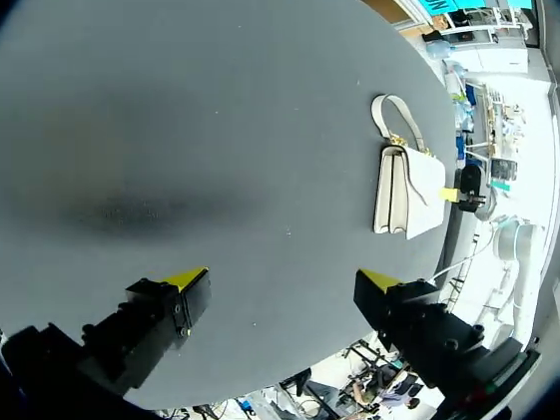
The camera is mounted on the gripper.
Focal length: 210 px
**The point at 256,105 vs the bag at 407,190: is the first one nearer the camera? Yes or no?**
Yes.

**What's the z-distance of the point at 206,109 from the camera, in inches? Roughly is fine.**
6

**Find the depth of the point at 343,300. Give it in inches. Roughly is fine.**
12

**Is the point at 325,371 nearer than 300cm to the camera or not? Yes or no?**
Yes.

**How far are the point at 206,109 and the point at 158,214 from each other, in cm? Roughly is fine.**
10

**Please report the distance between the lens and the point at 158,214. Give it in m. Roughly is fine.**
0.15

